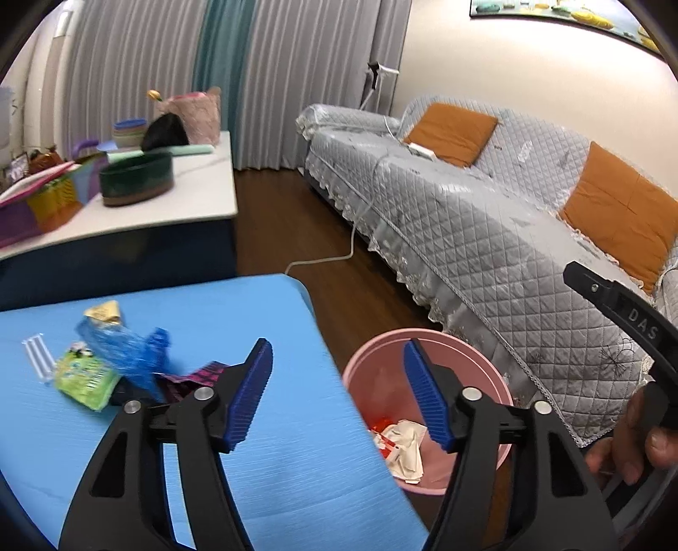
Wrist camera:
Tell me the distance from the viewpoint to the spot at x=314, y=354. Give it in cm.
27.5 cm from the camera.

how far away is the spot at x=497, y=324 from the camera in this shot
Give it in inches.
Its depth is about 20.2 in.

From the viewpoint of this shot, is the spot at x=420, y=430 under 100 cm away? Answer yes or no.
yes

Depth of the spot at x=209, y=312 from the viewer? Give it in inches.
Looks like 11.6 in.

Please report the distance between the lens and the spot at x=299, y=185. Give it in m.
Its depth is about 1.759 m.

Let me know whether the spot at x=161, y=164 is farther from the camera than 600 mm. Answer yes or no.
no

